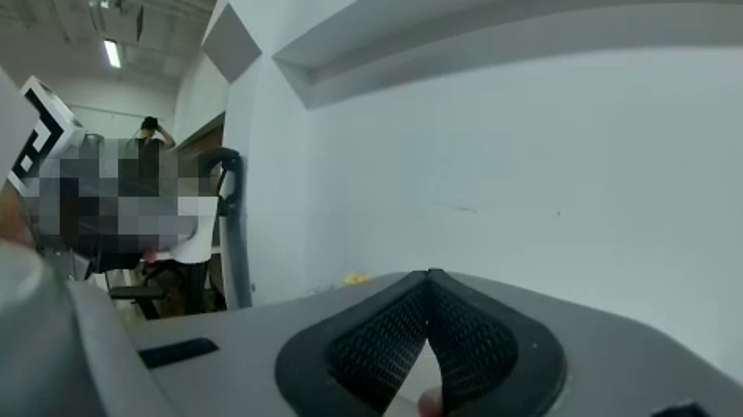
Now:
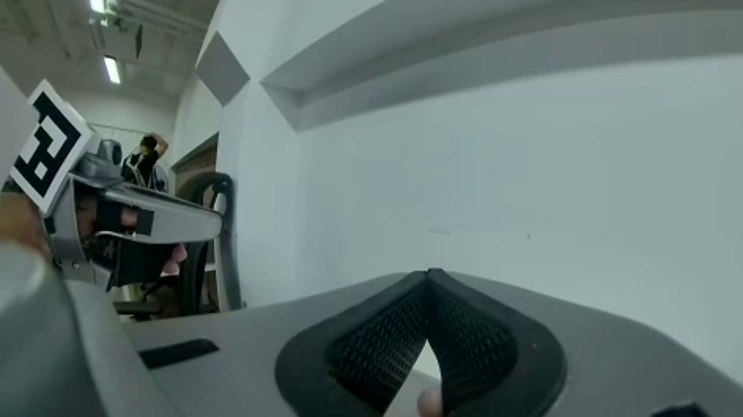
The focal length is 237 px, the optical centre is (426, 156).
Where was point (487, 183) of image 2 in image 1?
[513, 158]
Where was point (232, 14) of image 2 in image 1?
out of view
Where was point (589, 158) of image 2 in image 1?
[615, 135]
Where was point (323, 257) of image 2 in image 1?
[335, 236]
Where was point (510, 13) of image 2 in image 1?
out of view
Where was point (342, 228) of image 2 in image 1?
[357, 207]
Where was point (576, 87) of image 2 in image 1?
[603, 66]
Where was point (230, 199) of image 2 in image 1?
[239, 177]
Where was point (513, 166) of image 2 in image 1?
[540, 141]
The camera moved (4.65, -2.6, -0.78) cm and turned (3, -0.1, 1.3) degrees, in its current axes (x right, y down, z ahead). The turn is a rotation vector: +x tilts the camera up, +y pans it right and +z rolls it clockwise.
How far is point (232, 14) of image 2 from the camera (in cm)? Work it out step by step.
Same point in image 1: out of view, so can't triangulate
Depth by eye ≈ 57.4 cm
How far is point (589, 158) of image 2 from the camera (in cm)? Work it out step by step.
Same point in image 1: (615, 135)
Lens distortion: too large to triangulate
Depth by eye ≈ 33.5 cm
